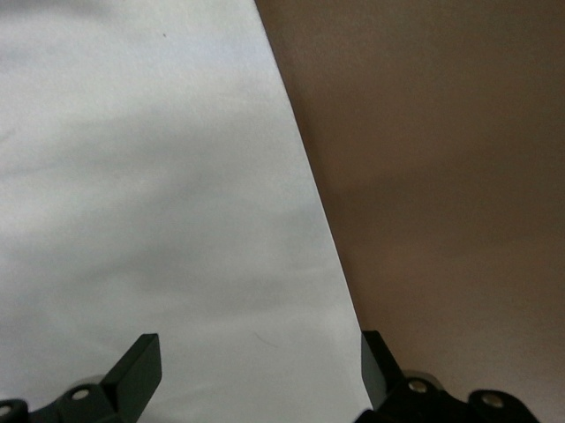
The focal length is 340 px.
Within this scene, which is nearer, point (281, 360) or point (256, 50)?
point (256, 50)

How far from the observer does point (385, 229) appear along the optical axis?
214mm

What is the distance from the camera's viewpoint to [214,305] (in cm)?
23.1

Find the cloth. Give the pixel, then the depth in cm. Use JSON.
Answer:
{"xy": [133, 176], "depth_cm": 20.0}

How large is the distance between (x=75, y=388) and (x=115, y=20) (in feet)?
0.546

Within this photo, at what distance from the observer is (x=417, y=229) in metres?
0.214

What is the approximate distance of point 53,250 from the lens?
0.709 feet

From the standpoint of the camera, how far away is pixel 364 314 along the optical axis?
0.236 meters

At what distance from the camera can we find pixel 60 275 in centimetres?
22.2

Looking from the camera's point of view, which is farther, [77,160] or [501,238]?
[501,238]

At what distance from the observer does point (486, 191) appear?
0.205 metres

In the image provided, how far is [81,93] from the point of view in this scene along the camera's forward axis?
0.183 metres

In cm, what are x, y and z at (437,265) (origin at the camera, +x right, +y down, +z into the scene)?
(10.0, 3.5, 22.3)

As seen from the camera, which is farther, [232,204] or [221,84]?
[232,204]

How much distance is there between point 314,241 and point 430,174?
0.262 ft

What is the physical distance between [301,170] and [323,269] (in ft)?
0.221

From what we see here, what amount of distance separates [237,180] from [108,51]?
9.4 centimetres

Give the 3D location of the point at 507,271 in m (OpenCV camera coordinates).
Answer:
(0.148, 0.039, 0.225)
